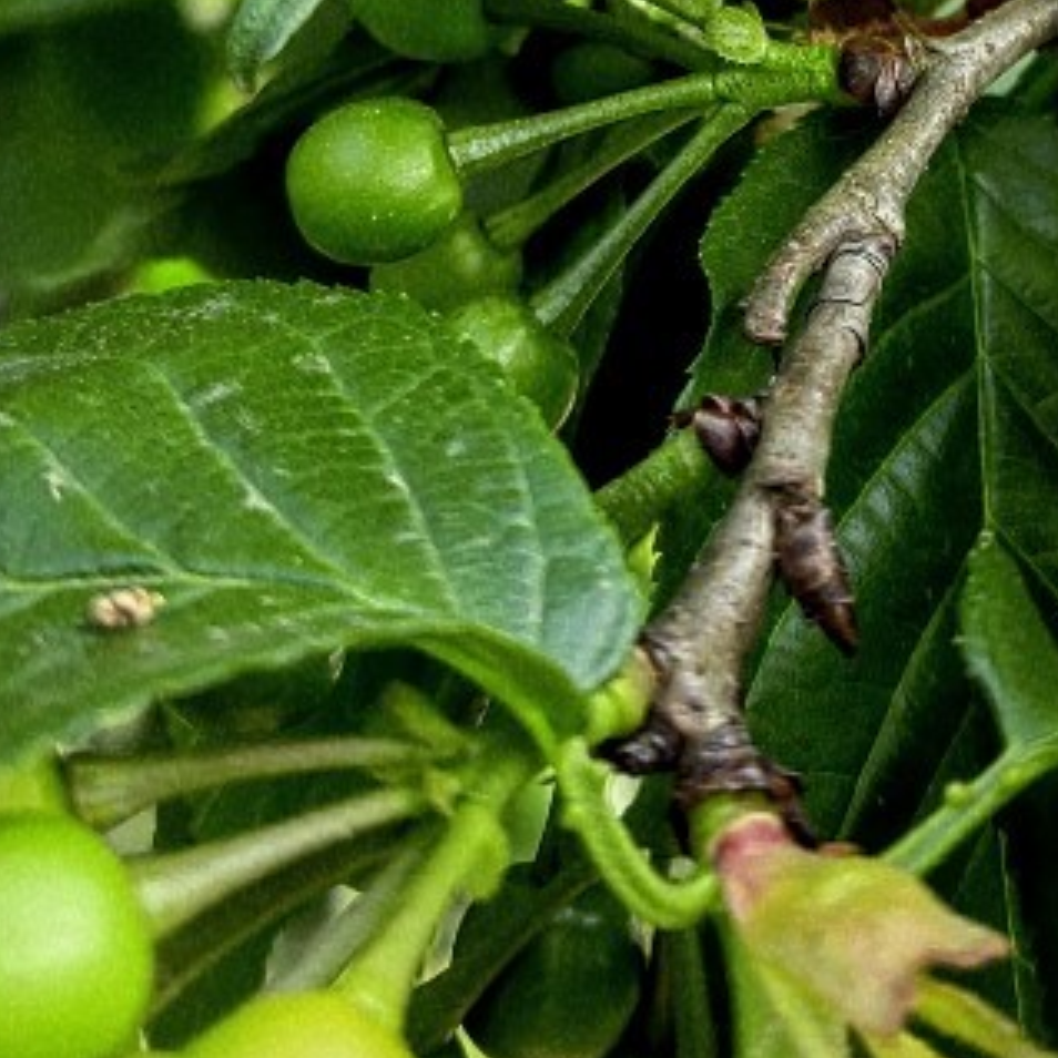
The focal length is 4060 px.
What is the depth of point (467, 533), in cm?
15.8
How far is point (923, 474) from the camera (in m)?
0.198
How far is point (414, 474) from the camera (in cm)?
16.3
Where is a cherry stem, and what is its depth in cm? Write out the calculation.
Pixel: (261, 853)
Edge pixels: (138, 896), (420, 796)
Span in the image = √((420 − 138)² + (896 − 796)²) = 299 px
Real span ≈ 1.1 cm
Distance from the camera = focal length × real span ÷ span in the image = 4060 × 1.1 ÷ 299 = 14.9 cm
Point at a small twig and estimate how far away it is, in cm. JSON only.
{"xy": [816, 400], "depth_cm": 17.7}
